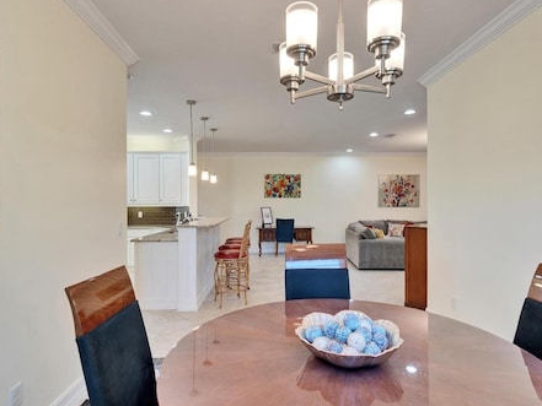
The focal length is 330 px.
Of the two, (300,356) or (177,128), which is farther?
(177,128)

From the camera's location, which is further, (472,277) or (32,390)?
(472,277)

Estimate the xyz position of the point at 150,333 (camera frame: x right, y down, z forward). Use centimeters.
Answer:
(-118, 128, 321)

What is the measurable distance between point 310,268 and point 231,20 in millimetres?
1758

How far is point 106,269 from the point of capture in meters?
2.49

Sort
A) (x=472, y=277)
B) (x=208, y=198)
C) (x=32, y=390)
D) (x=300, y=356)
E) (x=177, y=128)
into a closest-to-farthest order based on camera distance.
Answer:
(x=300, y=356), (x=32, y=390), (x=472, y=277), (x=177, y=128), (x=208, y=198)

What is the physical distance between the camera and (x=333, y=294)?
1984mm

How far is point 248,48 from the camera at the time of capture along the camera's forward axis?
2666 mm

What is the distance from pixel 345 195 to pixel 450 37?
5.72 metres

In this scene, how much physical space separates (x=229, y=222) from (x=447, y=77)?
19.8 feet

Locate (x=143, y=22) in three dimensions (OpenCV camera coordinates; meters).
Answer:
(-0.89, -1.26, 2.33)

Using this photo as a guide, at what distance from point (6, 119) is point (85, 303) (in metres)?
1.10

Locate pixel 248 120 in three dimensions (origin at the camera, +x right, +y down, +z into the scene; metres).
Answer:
(-0.33, -1.23, 4.92)

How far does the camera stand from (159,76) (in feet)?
10.7

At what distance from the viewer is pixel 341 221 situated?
26.5ft

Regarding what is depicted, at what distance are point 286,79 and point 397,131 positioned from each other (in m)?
4.70

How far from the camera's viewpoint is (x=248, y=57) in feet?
9.24

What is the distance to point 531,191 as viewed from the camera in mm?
2091

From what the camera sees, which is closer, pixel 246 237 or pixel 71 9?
pixel 71 9

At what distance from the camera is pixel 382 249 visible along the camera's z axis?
5.97 metres

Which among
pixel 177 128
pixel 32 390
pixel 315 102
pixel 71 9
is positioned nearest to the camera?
pixel 32 390

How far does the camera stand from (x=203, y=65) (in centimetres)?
302

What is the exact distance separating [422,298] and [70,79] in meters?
3.86
